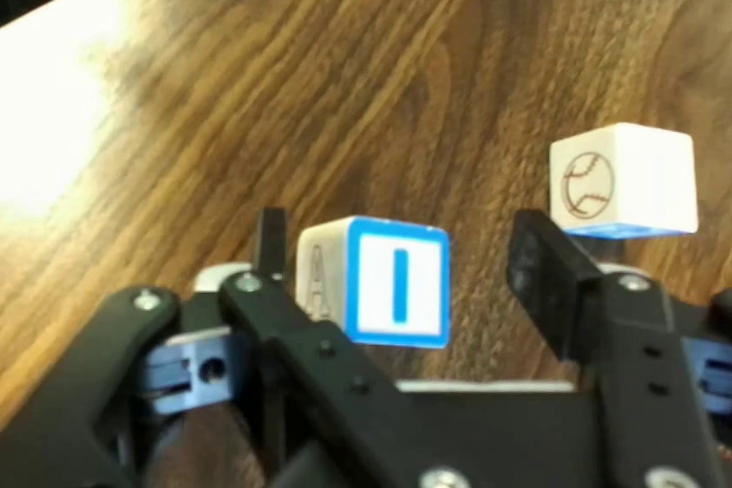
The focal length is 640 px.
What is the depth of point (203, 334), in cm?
11.4
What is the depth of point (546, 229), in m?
0.150
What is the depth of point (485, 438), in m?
0.085
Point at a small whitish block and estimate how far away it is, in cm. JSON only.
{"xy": [377, 283], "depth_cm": 15.3}
